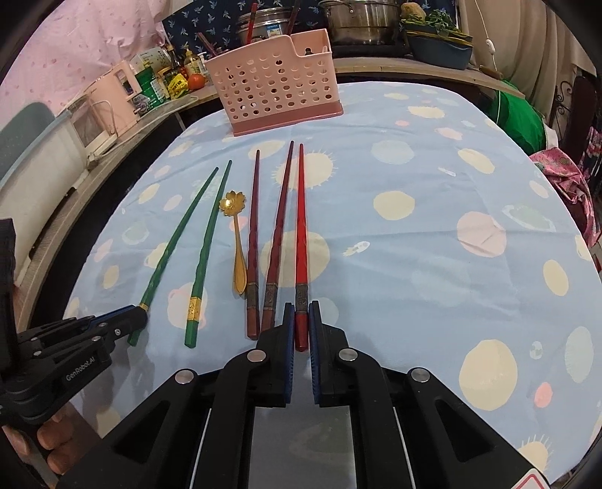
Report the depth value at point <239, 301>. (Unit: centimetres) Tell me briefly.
Approximately 16.2 centimetres.
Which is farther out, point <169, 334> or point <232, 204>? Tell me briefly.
Point <232, 204> sits farther back.
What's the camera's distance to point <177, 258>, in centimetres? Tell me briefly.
20.4 centimetres or so.
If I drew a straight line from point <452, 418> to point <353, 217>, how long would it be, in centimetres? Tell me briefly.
My estimate is 16.0 centimetres.
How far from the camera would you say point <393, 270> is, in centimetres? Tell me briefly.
I'd estimate 14.9 centimetres.
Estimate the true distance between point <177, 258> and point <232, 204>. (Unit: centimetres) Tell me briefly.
approx 7.6 centimetres
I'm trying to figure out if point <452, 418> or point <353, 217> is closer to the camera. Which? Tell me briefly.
Point <452, 418>, it seems.
